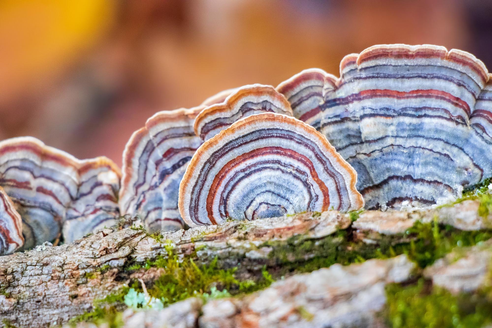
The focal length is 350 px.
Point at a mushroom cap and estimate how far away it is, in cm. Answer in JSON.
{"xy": [266, 173], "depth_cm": 7.5}
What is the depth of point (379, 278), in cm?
5.2
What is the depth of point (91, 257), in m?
0.073
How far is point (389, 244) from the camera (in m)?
0.061
